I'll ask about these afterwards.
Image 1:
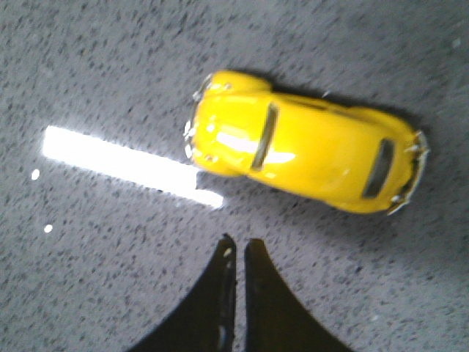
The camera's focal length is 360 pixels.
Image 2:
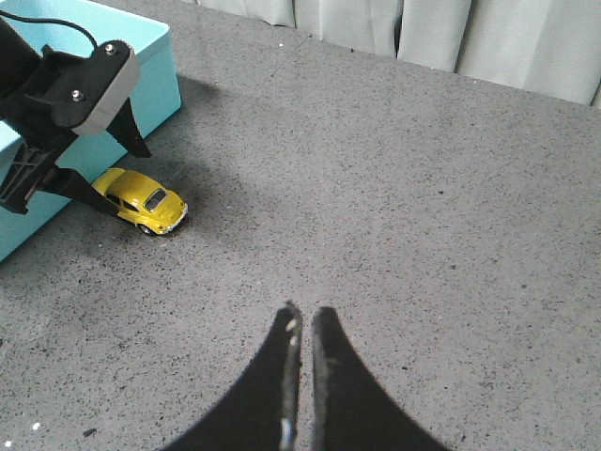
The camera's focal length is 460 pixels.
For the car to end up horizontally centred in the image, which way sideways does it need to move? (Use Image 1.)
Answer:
Left.
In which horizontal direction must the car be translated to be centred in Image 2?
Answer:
Right.
